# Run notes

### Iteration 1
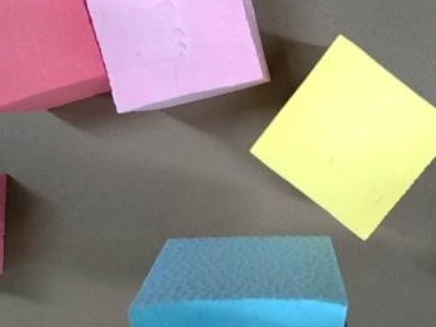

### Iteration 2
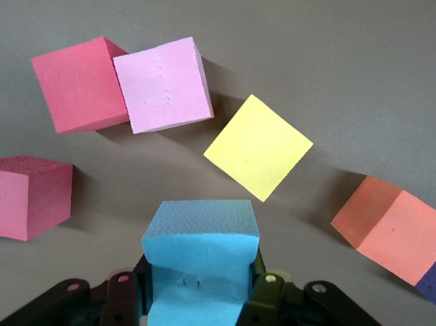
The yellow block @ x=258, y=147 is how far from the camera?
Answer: 204 mm.
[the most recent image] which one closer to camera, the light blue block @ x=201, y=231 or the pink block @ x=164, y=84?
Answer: The light blue block.
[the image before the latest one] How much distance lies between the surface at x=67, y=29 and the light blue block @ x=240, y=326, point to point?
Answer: 144 mm.
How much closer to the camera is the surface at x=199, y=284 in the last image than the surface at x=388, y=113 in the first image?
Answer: 60 mm.
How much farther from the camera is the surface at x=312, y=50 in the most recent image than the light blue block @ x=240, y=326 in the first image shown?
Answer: 122 mm.
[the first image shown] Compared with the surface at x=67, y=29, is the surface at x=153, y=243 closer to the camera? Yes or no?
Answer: No.
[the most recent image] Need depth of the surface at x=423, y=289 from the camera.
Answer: 256 mm.
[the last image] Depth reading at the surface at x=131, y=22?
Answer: 250 mm.
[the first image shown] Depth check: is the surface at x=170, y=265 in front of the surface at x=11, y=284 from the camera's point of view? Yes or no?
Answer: Yes.
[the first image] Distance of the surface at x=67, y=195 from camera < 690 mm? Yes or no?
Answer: Yes.
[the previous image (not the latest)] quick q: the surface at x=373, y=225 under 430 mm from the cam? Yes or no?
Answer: Yes.
